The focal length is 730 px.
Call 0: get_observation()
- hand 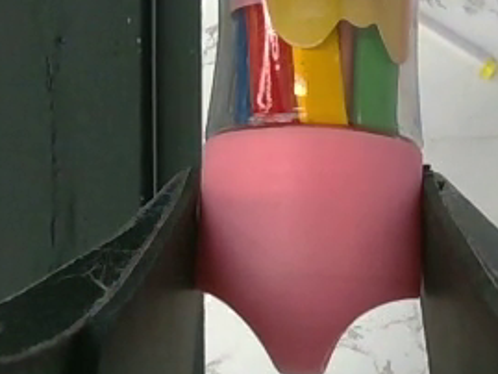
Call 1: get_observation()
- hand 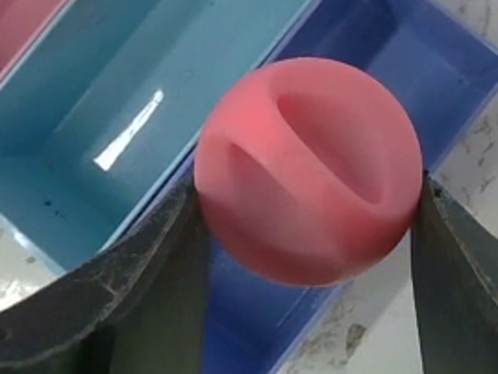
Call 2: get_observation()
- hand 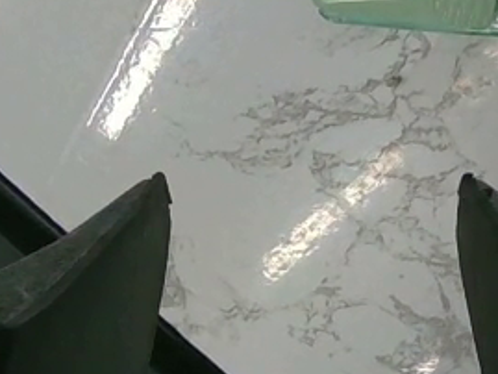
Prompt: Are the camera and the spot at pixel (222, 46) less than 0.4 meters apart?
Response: Yes

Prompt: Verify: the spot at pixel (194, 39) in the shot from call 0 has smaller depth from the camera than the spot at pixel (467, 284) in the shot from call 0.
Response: No

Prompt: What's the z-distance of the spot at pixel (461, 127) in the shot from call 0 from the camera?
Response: I'd estimate 0.410 meters.

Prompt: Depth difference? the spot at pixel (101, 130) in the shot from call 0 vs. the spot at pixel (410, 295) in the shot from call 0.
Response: Around 0.342 meters, I think.

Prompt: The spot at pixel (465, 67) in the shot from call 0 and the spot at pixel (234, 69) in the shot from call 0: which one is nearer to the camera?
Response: The spot at pixel (234, 69) in the shot from call 0 is closer.

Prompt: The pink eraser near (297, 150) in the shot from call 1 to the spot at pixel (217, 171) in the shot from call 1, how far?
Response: That's roughly 0.016 meters.

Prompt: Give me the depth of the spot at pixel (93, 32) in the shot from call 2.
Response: Depth: 0.252 meters.

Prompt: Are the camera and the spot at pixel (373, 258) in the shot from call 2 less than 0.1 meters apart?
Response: No

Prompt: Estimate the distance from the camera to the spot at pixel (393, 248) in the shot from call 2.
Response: 0.240 meters or so.

